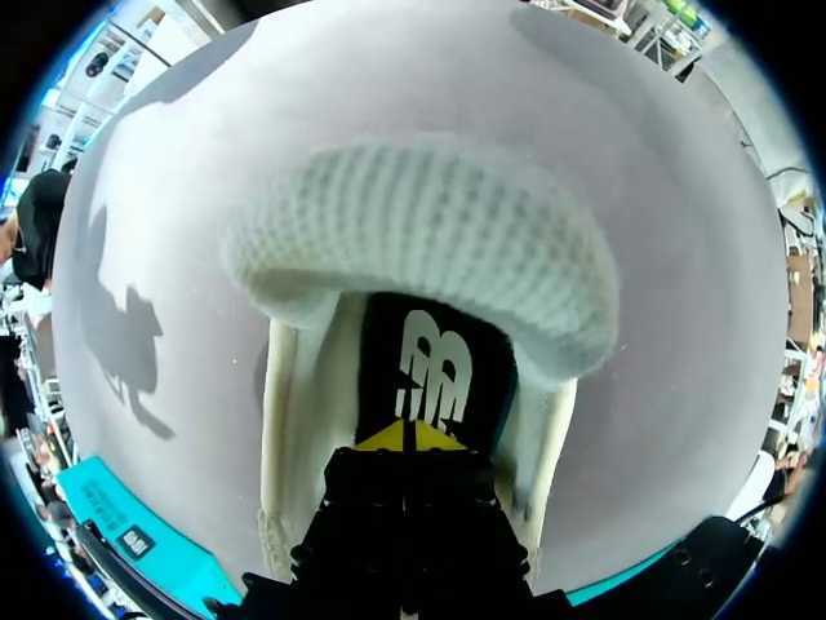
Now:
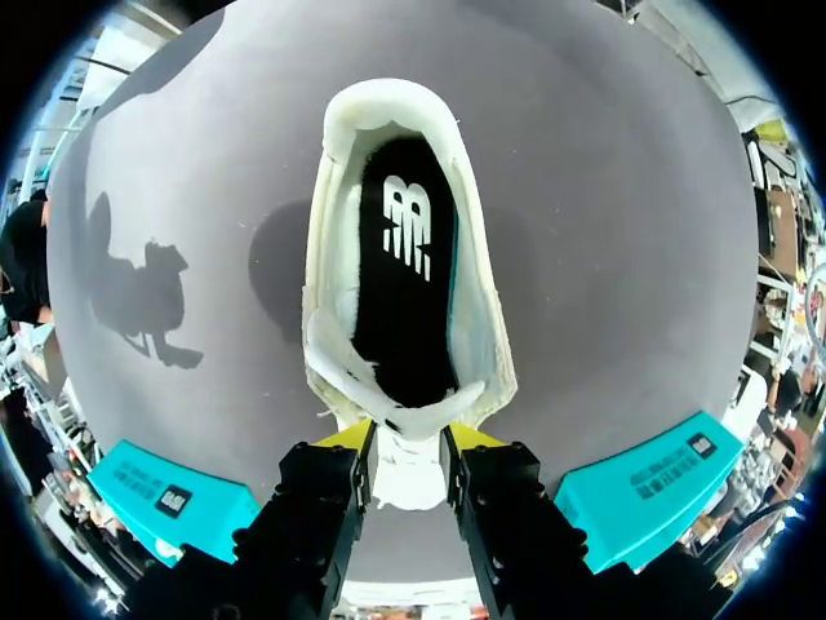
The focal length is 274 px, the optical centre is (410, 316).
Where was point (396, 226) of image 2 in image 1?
[417, 387]
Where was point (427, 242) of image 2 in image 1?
[458, 419]
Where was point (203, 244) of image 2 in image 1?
[180, 316]
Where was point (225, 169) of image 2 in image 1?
[212, 228]
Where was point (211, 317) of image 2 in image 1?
[184, 401]
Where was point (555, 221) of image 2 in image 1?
[618, 362]
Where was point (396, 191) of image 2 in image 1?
[423, 337]
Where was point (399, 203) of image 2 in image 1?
[425, 355]
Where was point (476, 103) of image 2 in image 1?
[547, 190]
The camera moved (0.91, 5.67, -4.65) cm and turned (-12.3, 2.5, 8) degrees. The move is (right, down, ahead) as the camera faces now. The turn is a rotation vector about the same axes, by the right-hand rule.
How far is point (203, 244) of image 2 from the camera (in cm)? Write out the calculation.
In image 1: (180, 316)
Lens distortion: too large to triangulate
Depth by eye: about 18.4 cm
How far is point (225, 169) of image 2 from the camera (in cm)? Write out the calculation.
In image 1: (212, 228)
Lens distortion: too large to triangulate
Depth by eye: about 16.8 cm
